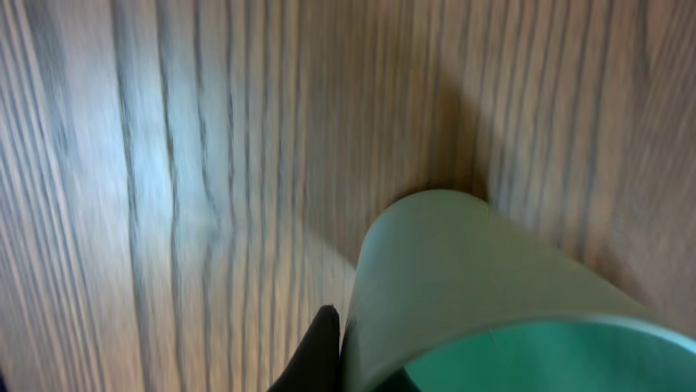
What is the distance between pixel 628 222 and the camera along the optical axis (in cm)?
14.0

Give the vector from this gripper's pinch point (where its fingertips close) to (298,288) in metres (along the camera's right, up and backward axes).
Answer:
(-0.021, -0.005, -0.054)

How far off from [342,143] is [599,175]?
0.10 meters

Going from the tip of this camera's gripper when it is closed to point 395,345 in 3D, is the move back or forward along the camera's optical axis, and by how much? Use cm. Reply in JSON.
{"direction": "back", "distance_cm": 3.1}

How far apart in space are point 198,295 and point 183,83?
0.09 meters

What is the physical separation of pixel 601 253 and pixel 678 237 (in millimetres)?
30

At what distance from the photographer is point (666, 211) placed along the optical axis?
138 mm

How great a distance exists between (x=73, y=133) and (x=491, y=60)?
0.15 m

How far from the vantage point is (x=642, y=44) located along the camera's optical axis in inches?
4.67

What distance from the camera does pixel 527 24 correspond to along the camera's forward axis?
4.59 inches

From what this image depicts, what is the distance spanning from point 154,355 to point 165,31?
13.9cm

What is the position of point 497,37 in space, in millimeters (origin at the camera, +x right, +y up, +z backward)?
(50, 54, -118)

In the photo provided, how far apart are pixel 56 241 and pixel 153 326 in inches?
2.09

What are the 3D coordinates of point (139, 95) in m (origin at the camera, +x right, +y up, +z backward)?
(-0.074, 0.036, -0.124)

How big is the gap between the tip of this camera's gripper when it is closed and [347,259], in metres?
0.05

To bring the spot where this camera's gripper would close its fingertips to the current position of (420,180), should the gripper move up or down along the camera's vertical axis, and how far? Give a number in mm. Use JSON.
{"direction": "up", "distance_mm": 40}

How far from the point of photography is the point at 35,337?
159 millimetres

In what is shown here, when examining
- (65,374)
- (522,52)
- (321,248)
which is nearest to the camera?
(522,52)

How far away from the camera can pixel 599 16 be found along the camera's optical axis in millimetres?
116

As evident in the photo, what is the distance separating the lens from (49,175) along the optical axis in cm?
13.4

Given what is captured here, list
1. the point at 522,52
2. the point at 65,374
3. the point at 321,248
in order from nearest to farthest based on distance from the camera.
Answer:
1. the point at 522,52
2. the point at 321,248
3. the point at 65,374

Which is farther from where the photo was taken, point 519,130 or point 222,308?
point 222,308

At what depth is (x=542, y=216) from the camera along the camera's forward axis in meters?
0.14

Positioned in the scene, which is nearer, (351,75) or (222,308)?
(351,75)

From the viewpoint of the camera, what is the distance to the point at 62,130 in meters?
0.13

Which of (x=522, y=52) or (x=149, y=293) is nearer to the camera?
(x=522, y=52)

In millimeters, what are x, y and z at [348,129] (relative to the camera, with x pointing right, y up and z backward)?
(0, 25, -128)
